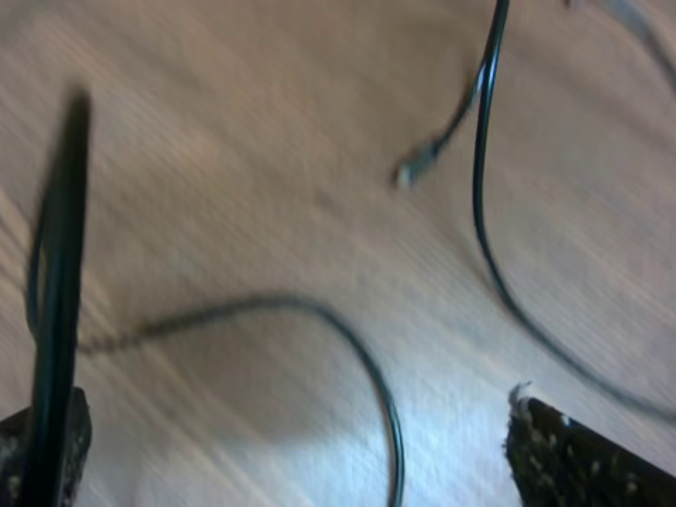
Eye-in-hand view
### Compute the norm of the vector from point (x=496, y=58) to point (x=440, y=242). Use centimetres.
12.5 centimetres

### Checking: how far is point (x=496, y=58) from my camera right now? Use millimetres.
292 millimetres

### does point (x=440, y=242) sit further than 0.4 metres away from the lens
nope

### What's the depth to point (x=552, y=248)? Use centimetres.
27.4 centimetres

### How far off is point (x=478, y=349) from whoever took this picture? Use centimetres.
25.6 centimetres

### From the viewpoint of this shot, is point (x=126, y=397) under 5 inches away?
nope

